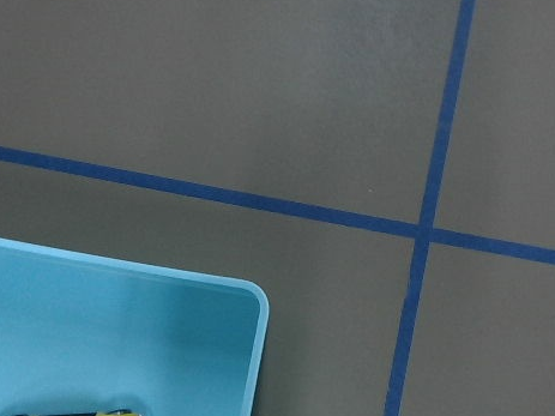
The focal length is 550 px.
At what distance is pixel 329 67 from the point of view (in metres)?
0.411

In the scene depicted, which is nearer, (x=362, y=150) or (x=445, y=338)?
(x=445, y=338)

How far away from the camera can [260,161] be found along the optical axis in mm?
404

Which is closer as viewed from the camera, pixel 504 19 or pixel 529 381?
pixel 529 381

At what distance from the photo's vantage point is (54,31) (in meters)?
0.431

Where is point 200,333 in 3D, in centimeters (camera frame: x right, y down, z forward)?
(-5.3, 8.8, 38.5)

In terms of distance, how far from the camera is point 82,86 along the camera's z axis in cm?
42.2

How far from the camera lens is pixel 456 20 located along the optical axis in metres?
0.409

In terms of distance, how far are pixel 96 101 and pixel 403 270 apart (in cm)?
25.7

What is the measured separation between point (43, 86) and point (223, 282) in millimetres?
240

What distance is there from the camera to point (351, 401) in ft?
1.222

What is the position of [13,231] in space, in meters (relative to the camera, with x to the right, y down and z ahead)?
(-0.191, 0.018, 0.408)

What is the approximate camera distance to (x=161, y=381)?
15.05 inches

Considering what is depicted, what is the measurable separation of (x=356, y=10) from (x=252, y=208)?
0.167m

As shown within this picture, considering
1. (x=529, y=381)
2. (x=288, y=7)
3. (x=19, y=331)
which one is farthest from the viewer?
(x=288, y=7)

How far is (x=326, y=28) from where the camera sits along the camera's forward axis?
41.5 cm

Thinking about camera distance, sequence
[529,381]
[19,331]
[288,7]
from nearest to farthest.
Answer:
1. [529,381]
2. [19,331]
3. [288,7]

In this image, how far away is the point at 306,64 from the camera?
41.2 cm

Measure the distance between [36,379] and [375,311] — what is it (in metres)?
0.242

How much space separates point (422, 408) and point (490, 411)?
46 mm

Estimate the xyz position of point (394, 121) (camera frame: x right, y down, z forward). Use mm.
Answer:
(85, -63, 401)

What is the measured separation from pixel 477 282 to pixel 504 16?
0.197 metres
